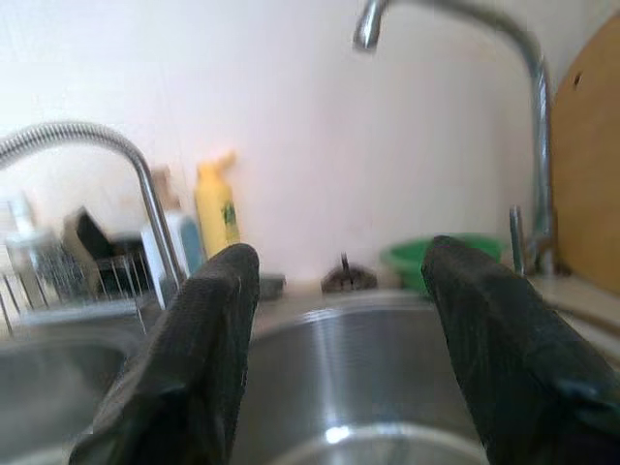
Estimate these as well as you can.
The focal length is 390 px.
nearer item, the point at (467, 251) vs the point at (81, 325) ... The point at (467, 251).
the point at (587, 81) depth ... 451 millimetres.
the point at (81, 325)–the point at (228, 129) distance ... 321 millimetres.
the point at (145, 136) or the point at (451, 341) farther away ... The point at (145, 136).
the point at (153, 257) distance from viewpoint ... 522 millimetres.
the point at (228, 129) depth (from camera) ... 556 millimetres.
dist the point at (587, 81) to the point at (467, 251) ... 489 millimetres.
